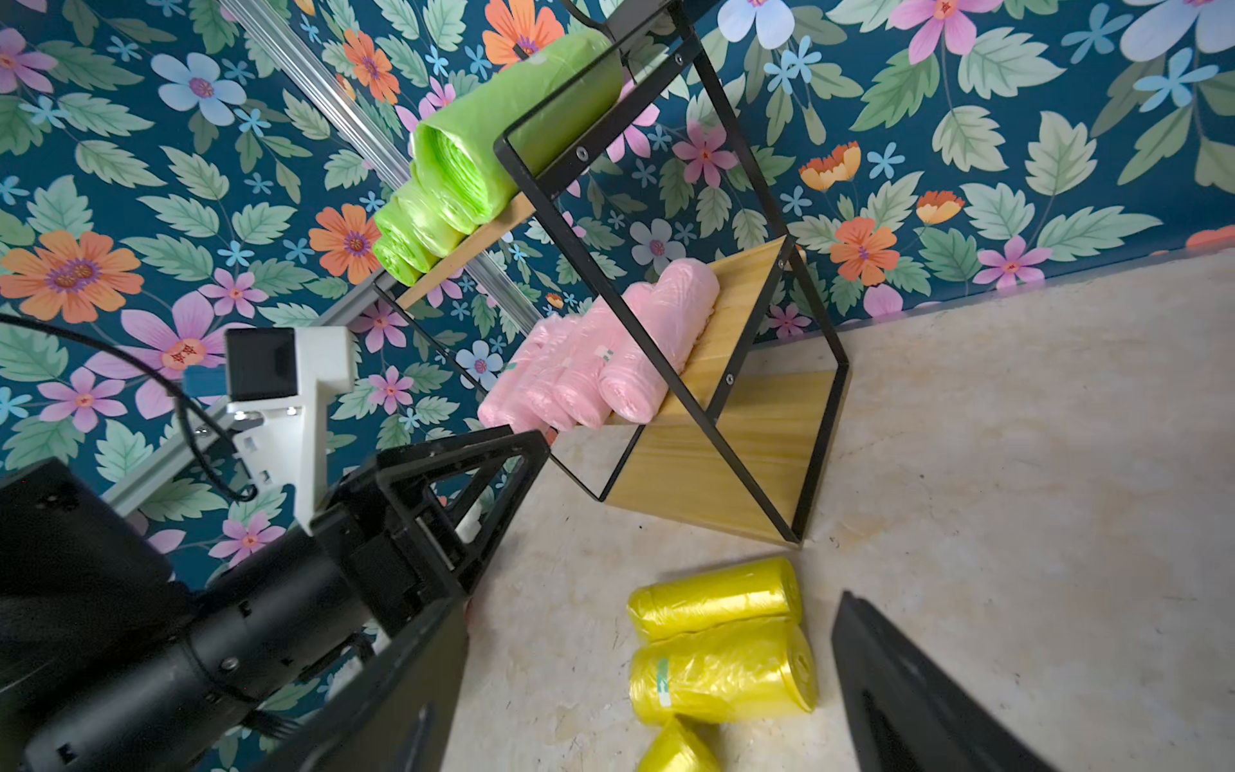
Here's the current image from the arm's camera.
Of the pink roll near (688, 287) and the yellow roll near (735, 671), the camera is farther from the pink roll.
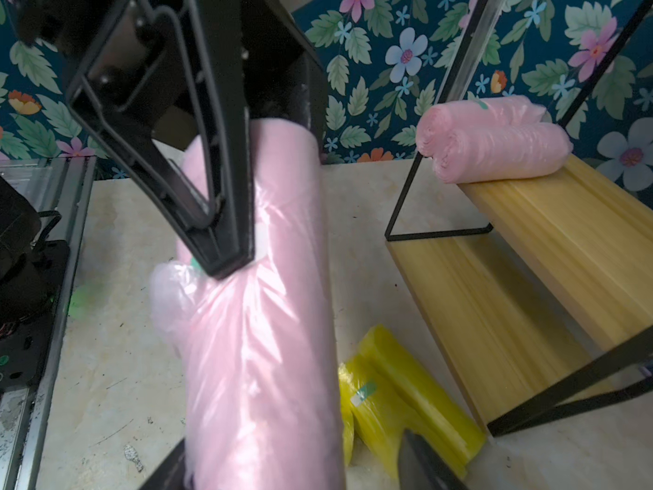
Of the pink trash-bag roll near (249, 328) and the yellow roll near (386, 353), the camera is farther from the yellow roll.
